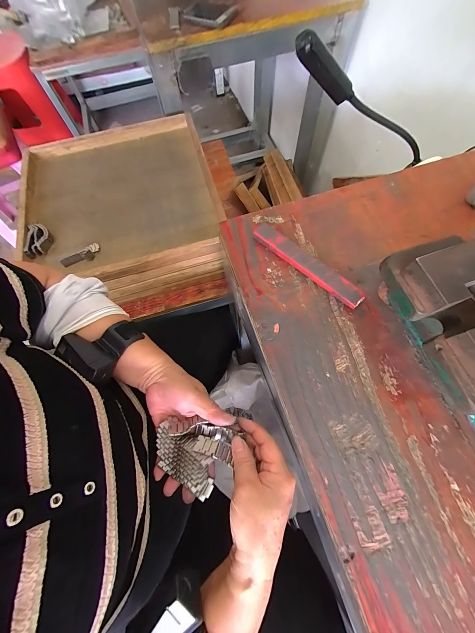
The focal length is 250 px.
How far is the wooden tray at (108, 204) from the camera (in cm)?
52.7
